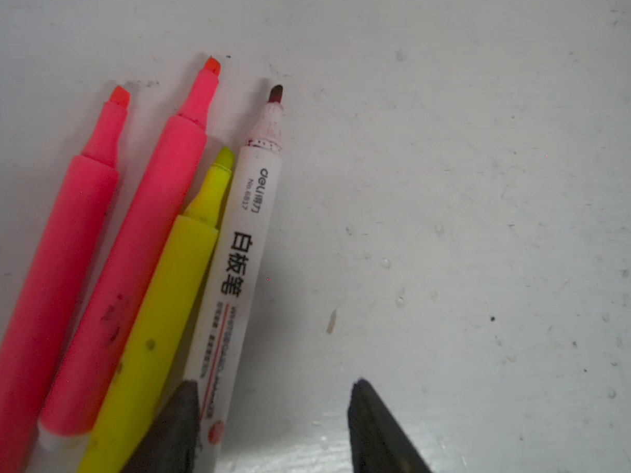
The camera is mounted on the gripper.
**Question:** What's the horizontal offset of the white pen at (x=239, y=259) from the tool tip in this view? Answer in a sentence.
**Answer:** Compared with the fingertips, the white pen at (x=239, y=259) sits off to the side by 0.9 cm to the left.

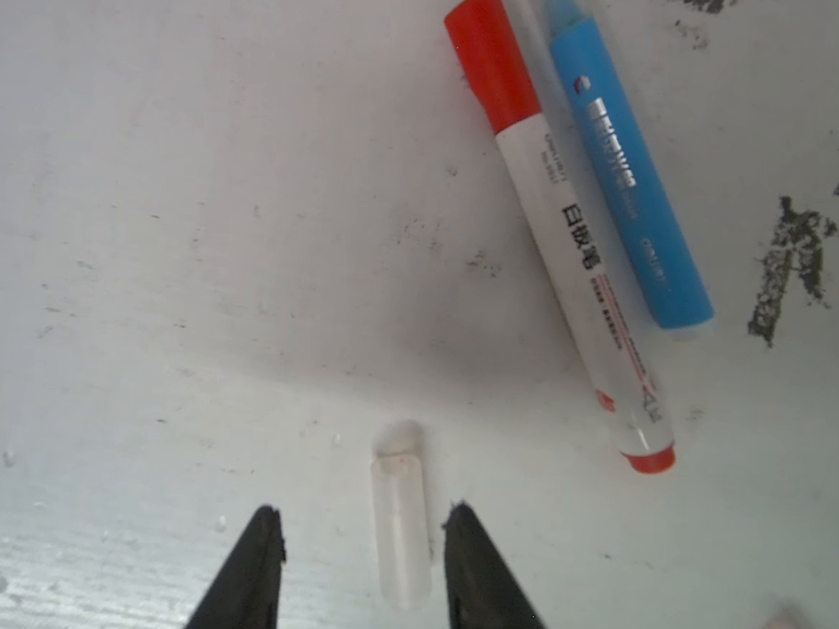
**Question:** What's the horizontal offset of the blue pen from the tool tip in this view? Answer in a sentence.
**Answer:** Compared with the fingertips, the blue pen sits off to the side by 8.2 cm to the right.

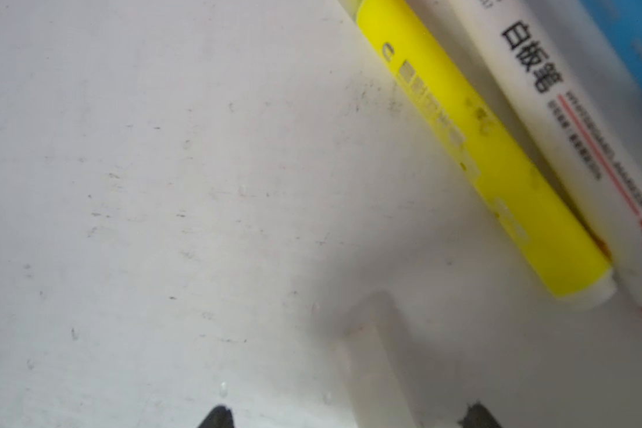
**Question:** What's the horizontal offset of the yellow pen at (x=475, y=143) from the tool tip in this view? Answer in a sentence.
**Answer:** Compared with the fingertips, the yellow pen at (x=475, y=143) sits off to the side by 3.5 cm to the right.

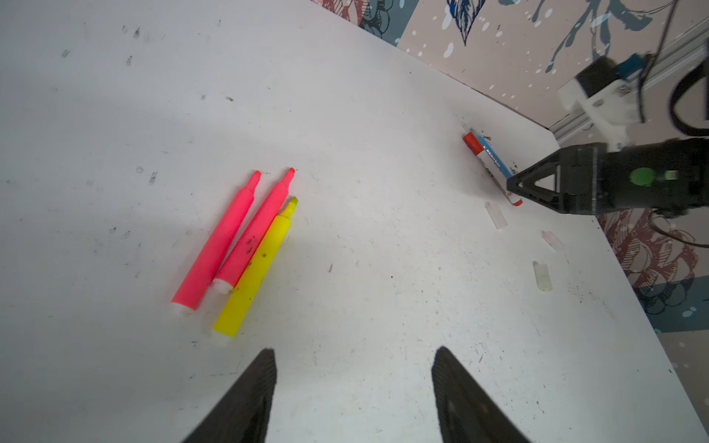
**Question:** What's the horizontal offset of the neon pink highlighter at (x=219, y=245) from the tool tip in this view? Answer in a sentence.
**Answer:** Compared with the fingertips, the neon pink highlighter at (x=219, y=245) sits off to the side by 9.7 cm to the left.

